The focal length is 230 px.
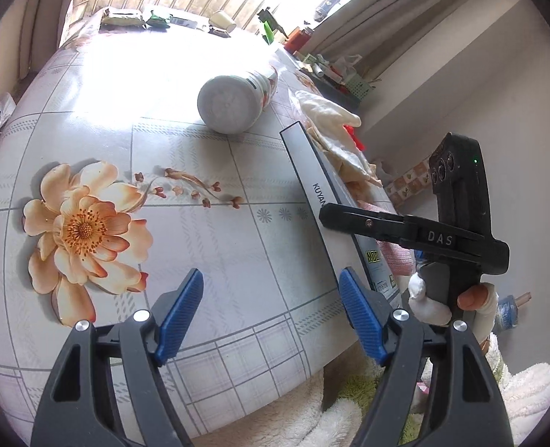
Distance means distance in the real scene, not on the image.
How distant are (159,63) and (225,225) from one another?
266 mm

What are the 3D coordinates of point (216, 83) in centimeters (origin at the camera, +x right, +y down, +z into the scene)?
(-5.5, -13.3, 17.9)

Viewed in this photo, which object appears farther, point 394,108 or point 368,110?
point 368,110

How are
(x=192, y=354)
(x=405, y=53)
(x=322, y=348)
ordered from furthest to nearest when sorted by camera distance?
(x=405, y=53) → (x=322, y=348) → (x=192, y=354)

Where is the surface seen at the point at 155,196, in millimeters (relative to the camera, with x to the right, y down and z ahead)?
(-91, -20, 153)

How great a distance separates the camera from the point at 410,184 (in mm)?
1437

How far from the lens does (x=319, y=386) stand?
0.17 meters

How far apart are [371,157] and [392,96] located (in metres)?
0.57

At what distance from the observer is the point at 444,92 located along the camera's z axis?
1017 millimetres

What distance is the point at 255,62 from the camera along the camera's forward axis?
1.357 ft

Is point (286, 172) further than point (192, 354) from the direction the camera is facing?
Yes

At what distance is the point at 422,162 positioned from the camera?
1.35 m

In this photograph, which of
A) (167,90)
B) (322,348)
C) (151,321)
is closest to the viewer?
(151,321)

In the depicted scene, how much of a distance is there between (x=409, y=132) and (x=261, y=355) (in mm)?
1839

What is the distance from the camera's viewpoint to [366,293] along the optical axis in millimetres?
90

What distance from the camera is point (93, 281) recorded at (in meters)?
0.10

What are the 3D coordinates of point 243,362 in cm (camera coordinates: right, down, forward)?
(-2.1, 9.6, 13.2)

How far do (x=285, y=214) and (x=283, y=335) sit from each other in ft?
0.39

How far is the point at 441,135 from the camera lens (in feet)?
4.40

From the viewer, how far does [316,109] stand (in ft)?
1.02

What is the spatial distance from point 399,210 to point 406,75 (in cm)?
108.5

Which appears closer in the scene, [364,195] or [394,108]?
[364,195]

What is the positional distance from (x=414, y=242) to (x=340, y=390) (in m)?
0.18
